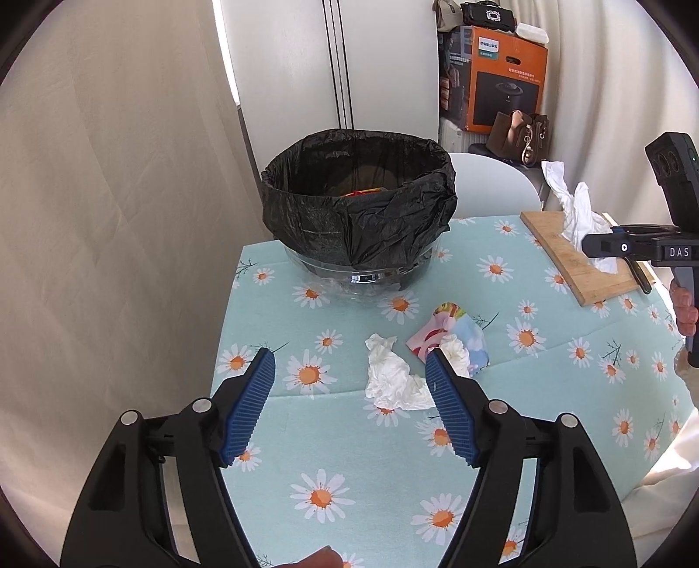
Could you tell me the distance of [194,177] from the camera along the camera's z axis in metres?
0.664

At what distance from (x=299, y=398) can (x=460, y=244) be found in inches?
14.49

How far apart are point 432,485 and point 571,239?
27.4 centimetres

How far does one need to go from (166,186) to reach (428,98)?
1250mm

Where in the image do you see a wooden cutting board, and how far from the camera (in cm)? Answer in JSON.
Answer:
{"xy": [572, 258], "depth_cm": 38.1}

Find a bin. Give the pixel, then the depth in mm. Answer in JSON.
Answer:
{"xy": [358, 210], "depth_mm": 236}

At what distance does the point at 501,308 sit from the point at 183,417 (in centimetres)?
40.5

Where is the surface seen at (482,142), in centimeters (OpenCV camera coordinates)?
(64.5, -68.7, 105.5)

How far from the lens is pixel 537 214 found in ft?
1.555

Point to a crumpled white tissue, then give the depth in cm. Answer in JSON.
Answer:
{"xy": [393, 376], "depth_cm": 29.3}

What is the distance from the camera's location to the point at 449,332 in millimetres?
297

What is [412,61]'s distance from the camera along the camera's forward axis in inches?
36.98

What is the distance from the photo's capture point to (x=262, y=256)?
1.594 ft

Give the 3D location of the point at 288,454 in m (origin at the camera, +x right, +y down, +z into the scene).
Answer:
(-0.068, 0.193, 0.257)

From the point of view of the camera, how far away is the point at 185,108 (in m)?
0.569

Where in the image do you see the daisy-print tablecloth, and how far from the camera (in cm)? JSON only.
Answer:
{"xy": [332, 437], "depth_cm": 26.8}

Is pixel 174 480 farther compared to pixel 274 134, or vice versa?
pixel 274 134

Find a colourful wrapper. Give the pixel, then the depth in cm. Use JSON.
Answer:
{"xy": [456, 329], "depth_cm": 29.6}

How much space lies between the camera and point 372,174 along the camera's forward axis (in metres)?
0.441

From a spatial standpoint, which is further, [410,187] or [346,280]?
[346,280]

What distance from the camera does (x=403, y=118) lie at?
1.175m

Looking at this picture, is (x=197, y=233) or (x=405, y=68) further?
(x=405, y=68)
